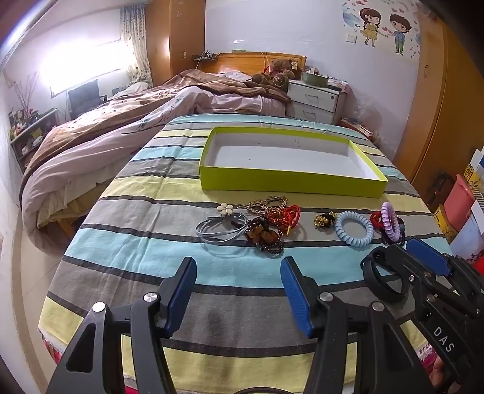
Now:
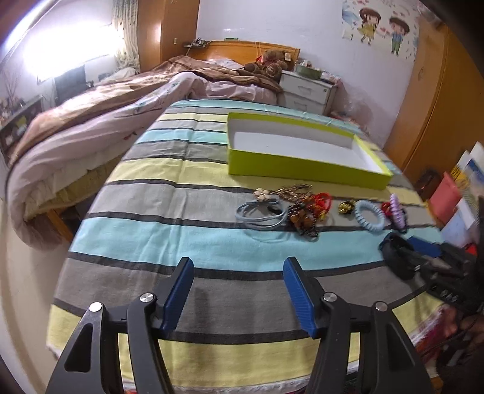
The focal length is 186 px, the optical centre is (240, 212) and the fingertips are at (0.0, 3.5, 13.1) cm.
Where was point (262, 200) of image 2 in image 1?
[224, 215]
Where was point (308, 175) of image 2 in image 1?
[287, 186]
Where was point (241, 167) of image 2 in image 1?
[213, 182]
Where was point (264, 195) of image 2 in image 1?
[227, 209]
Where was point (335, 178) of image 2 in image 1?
[320, 188]
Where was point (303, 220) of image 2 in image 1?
[262, 236]
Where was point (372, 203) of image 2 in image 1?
[360, 213]
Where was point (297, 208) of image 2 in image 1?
[255, 222]
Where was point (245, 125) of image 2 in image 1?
[230, 139]
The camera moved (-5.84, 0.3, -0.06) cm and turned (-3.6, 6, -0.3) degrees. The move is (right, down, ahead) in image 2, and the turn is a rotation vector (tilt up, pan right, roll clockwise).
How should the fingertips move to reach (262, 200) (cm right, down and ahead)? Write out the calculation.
In image 1: (224, 215)
Lens distortion: small
Without the rotation = (224, 215) rotated by (3.6, -6, 0.3) degrees = (204, 203)
Shift in x = 204 - 262 = -58 px
Pixels from centre = 204 - 240 = -36 px
Depth = (focal length * move right - pixels from centre * move ahead) / shift = (186 * (-5.84) - (-36) * (-0.06)) / (-58) = (-1086.24 - 2.16) / (-58) = -1088.4 / (-58) = 18.8 cm
Right of the camera = (x - centre x) * depth / focal length = (262 - 240) * 18.8 / 186 = 2.2 cm
Down from the camera = (y - centre y) * depth / focal length = (200 - 212) * 18.8 / 186 = -1.2 cm
From the fingertips = (right, down, depth) - fingertips = (2.2, -1.2, 18.8) - (0.0, 3.5, 13.1) = (2.2, -4.7, 5.7) cm
If I closed now, would that point be between the fingertips? no
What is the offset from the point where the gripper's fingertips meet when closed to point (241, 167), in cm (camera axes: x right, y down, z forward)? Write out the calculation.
In image 1: (213, 182)
Lens distortion: small
Without the rotation = (213, 182) rotated by (3.6, -6, 0.3) degrees = (192, 169)
Shift in x = 192 - 241 = -49 px
Pixels from centre = 192 - 240 = -48 px
Depth = (focal length * move right - pixels from centre * move ahead) / shift = (186 * (-5.84) - (-48) * (-0.06)) / (-49) = (-1086.24 - 2.88) / (-49) = -1089.12 / (-49) = 22.2 cm
Right of the camera: about 0.2 cm
Down from the camera: about -5.5 cm
From the fingertips = (right, down, depth) - fingertips = (0.2, -5.5, 22.2) - (0.0, 3.5, 13.1) = (0.2, -9.0, 9.1) cm
If I closed now, would that point be between the fingertips? no
